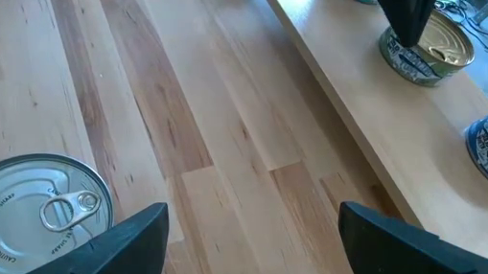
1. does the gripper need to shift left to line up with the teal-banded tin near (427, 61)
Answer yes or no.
no
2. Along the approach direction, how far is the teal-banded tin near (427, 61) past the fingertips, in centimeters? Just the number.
21.9
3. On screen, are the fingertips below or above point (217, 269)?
above
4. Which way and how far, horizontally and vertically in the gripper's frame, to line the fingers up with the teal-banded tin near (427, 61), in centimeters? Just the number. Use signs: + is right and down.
[18.1, -4.1]
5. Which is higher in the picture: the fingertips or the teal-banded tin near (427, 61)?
the teal-banded tin near (427, 61)
